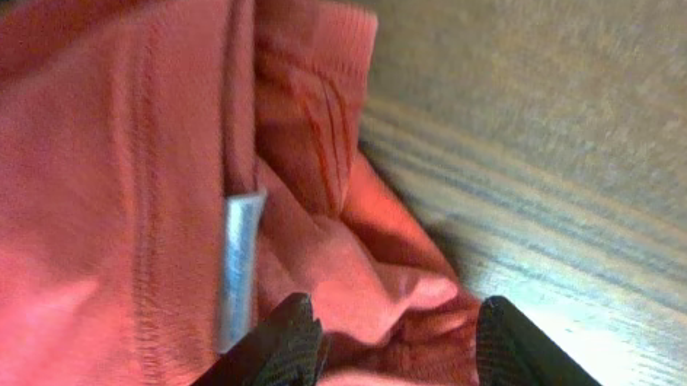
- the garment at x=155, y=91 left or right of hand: left
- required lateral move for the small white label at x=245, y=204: left
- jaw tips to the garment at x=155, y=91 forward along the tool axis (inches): 1.7
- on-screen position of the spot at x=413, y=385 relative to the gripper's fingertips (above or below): below
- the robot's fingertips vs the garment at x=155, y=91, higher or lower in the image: lower
